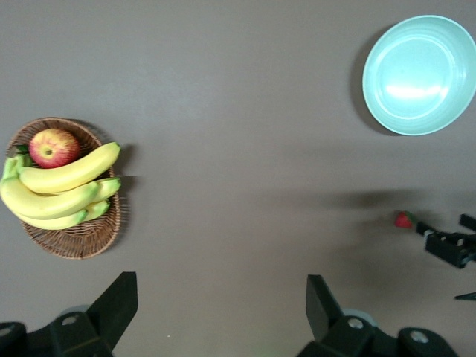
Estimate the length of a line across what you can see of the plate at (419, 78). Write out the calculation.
Physical size: about 19.6 cm
Opposite edges: (419, 16), (419, 134)
Size in pixels = 134 - 16 = 118 px
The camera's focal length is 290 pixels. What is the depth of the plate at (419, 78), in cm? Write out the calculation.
Depth = focal length * physical size / size in pixels = 290 * 19.6 / 118 = 48.2 cm
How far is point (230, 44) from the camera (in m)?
0.51
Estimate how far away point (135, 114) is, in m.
0.54
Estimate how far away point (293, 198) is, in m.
0.57
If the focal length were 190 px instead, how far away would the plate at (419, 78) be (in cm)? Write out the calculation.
Depth = focal length * physical size / size in pixels = 190 * 19.6 / 118 = 31.6 cm
